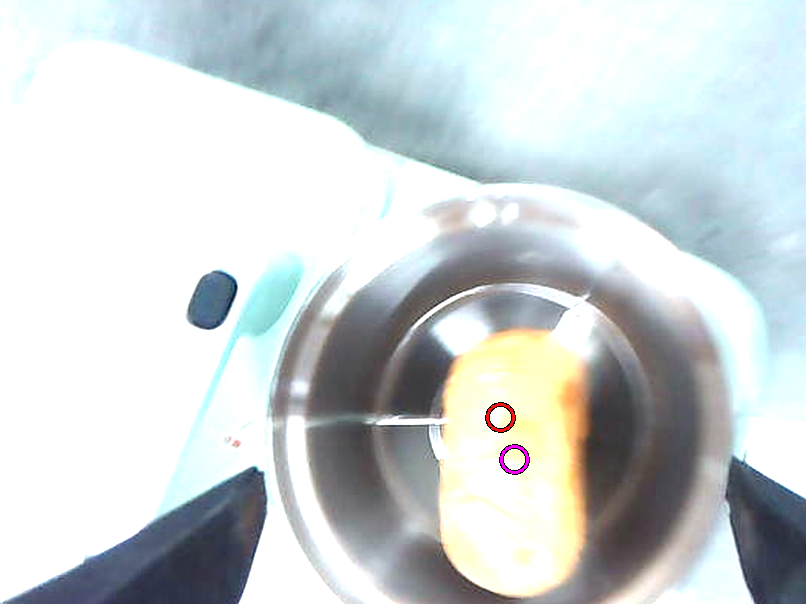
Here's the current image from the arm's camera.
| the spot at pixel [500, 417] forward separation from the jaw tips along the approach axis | 3.5 in |
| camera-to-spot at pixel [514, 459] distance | 8.5 in |
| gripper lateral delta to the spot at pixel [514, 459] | 0.2 in right |
